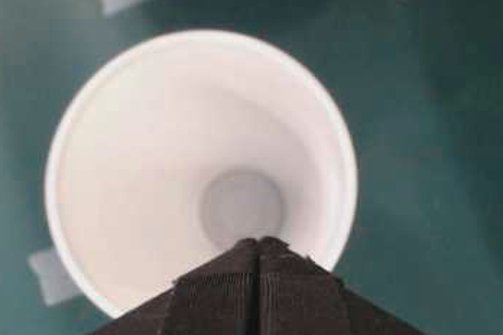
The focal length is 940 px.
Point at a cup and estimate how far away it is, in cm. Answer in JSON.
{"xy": [201, 169], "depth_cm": 30.2}
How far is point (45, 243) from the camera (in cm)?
31.4
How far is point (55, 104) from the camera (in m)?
0.318
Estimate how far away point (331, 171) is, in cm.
24.8
